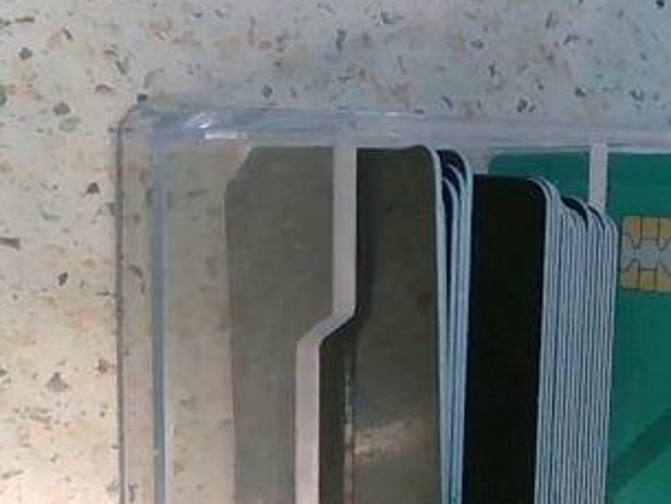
> Can you tell me which is farther away, the surface at 606,29 or the surface at 82,370?
Probably the surface at 606,29.
> Relative to the camera, is the surface at 232,159 nearer than the surface at 361,234? (yes/no)
No.
> Estimate how far from the lens the surface at 29,298 is. Give it in centimetres. No need to be exact.
Roughly 13 cm from the viewpoint.
> From where this photo was taken, how far away is the surface at 641,282 in centimetres? No need to be exact.
It's about 12 cm away.
